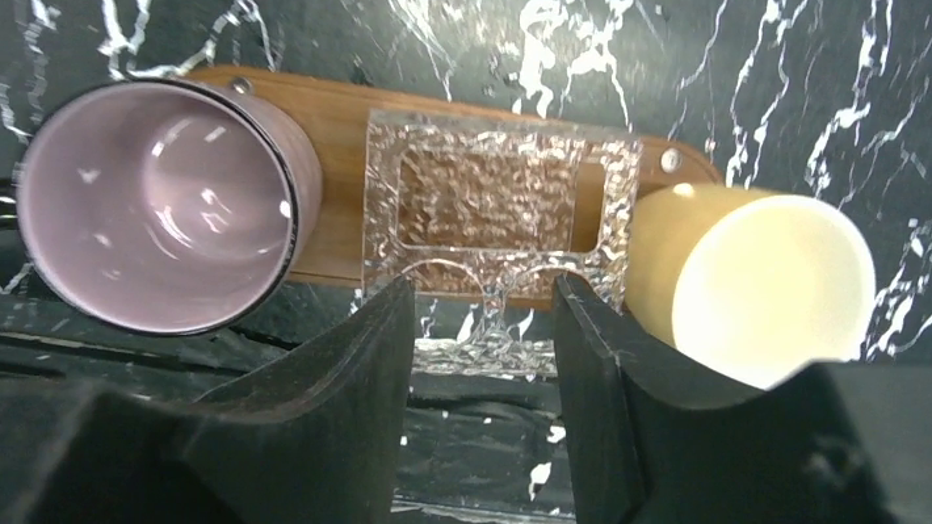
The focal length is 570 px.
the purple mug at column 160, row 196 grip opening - 8.7 centimetres
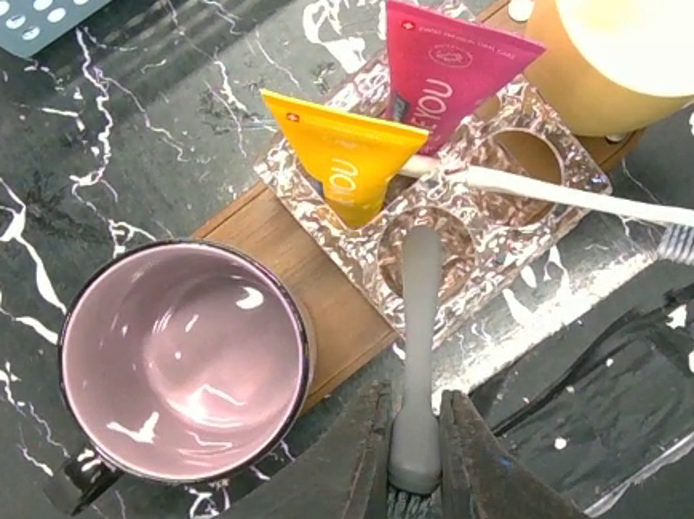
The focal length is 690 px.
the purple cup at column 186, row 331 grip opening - 9.0 centimetres
